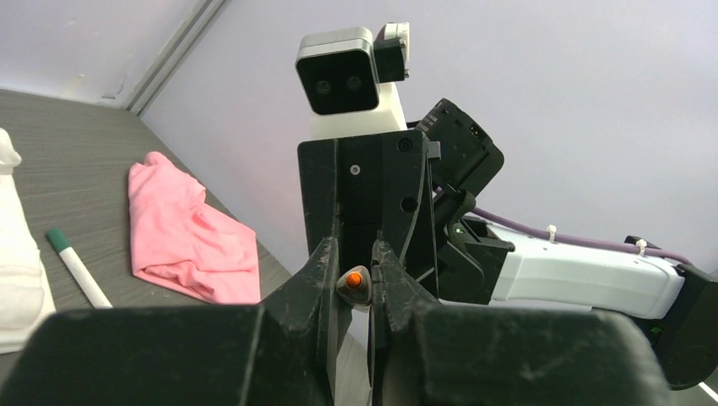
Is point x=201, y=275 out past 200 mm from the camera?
Yes
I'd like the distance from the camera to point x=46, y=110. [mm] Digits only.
541
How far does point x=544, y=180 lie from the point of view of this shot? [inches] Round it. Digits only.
26
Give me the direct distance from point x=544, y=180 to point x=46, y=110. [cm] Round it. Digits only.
81
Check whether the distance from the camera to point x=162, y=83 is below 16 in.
No
